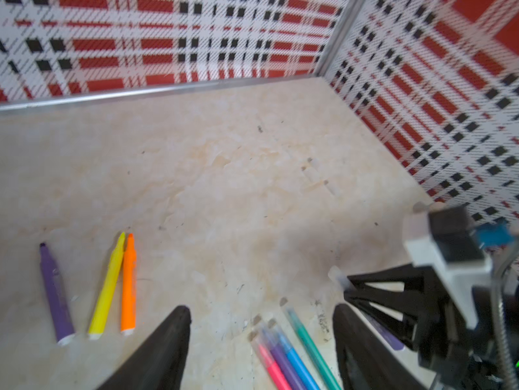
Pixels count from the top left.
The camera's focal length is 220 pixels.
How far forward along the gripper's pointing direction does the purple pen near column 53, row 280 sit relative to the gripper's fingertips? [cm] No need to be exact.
13
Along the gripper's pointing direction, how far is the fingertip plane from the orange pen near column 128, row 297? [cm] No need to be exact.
13
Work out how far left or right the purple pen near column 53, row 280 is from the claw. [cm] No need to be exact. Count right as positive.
-25
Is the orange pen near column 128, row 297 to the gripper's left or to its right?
left
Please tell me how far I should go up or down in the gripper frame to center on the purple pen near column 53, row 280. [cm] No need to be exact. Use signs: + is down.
12
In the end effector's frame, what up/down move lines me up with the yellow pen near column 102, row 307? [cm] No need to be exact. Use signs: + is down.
15
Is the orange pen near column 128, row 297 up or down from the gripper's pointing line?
down
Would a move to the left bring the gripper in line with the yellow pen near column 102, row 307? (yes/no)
yes
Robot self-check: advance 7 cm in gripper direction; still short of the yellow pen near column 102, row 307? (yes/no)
yes
